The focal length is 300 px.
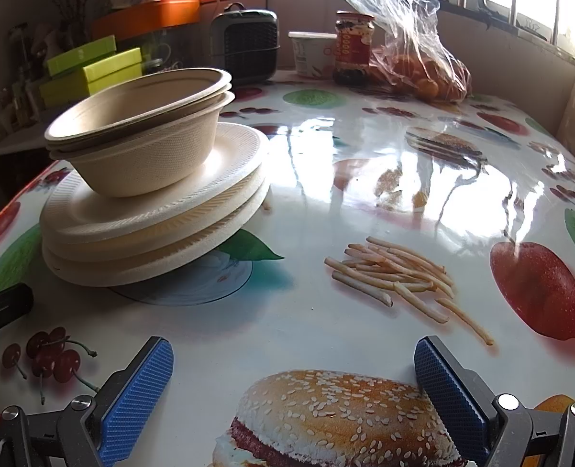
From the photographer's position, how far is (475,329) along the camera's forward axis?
4.51 inches

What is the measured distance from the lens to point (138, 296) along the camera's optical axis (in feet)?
0.444

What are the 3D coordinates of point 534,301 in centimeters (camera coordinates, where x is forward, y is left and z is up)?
(12.2, -14.2, -3.6)

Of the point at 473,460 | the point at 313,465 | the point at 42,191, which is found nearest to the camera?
the point at 473,460

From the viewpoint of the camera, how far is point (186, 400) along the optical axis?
0.314 feet

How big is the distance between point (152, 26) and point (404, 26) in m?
0.548

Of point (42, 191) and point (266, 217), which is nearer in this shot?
point (266, 217)

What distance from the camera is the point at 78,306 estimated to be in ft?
0.424

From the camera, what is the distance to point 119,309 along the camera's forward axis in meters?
0.129

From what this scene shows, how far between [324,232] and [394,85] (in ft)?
1.318

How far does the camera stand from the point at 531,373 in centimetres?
9.1

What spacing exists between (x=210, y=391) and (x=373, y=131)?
27.8 centimetres

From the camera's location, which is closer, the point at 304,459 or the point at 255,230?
the point at 304,459

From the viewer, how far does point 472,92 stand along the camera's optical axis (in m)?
0.532

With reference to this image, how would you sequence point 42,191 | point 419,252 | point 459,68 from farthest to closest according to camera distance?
point 459,68, point 42,191, point 419,252

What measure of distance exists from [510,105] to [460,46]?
192 mm

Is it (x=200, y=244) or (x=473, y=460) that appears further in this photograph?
(x=200, y=244)

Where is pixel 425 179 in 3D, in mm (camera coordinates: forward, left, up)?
(215, -109, 45)

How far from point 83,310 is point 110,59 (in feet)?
1.813

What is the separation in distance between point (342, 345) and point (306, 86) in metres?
0.434

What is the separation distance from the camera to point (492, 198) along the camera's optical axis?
0.199 meters

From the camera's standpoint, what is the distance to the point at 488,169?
23.7 centimetres

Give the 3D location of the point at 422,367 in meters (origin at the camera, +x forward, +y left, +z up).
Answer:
(0.097, -0.052, -0.051)
